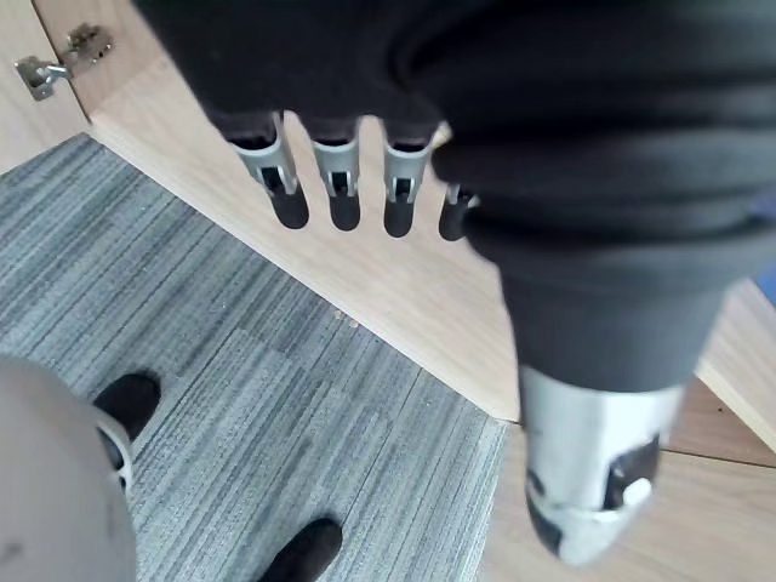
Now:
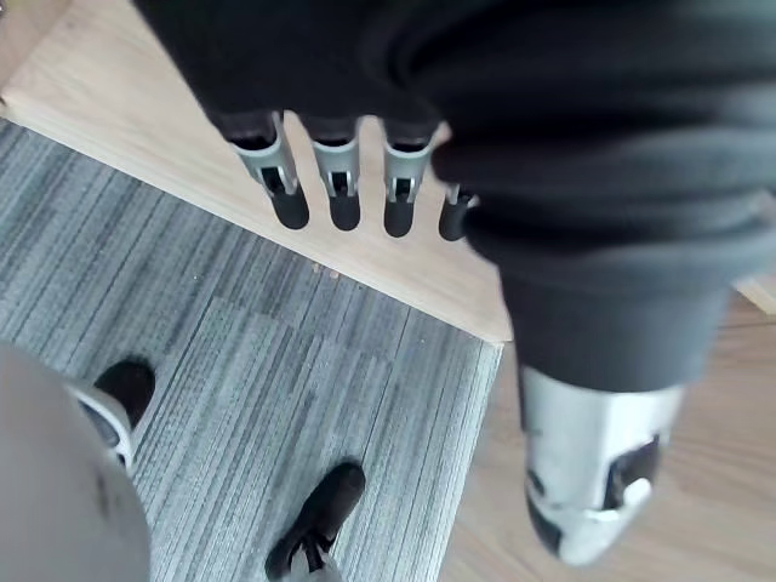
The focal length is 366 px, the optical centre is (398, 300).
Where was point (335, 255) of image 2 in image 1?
[357, 305]
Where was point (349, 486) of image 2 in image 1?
[324, 545]
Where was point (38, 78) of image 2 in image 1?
[126, 107]
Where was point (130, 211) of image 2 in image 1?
[179, 236]
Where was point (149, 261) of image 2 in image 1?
[186, 284]
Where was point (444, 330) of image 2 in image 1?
[451, 397]
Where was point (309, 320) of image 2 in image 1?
[321, 365]
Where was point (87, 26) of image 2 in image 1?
hidden
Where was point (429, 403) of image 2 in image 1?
[424, 471]
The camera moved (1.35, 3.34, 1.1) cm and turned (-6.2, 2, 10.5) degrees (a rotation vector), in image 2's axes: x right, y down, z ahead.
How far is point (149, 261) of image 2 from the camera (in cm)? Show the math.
Match in image 1: (186, 284)
Lens distortion: small
Corrected for the turn = (186, 284) rotated by (6.2, -2, -10.5) degrees = (165, 285)
Disparity in y = 285 - 261 = 24 px
Pixels from centre = 285 - 300 = -15 px
Depth = (focal length * move down - pixels from centre * move ahead) / disparity = (366 * 3.34 - (-15) * 1.1) / 24 = (1222.44 - (-16.5)) / 24 = 1238.94 / 24 = 51.6 cm
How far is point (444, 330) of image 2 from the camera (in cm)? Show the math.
Match in image 1: (451, 397)
Lens distortion: small
Corrected for the turn = (451, 397) rotated by (6.2, -2, -10.5) degrees = (450, 346)
Disparity in y = 346 - 330 = 16 px
Pixels from centre = 346 - 300 = 46 px
Depth = (focal length * move down - pixels from centre * move ahead) / disparity = (366 * 3.34 - 46 * 1.1) / 16 = (1222.44 - 50.6) / 16 = 1171.84 / 16 = 73.2 cm
